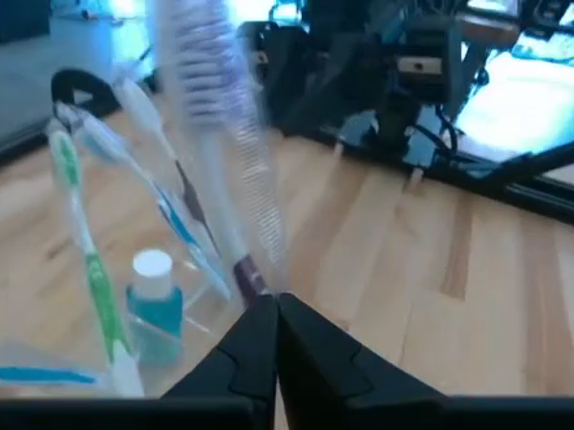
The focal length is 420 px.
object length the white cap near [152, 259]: 3 cm
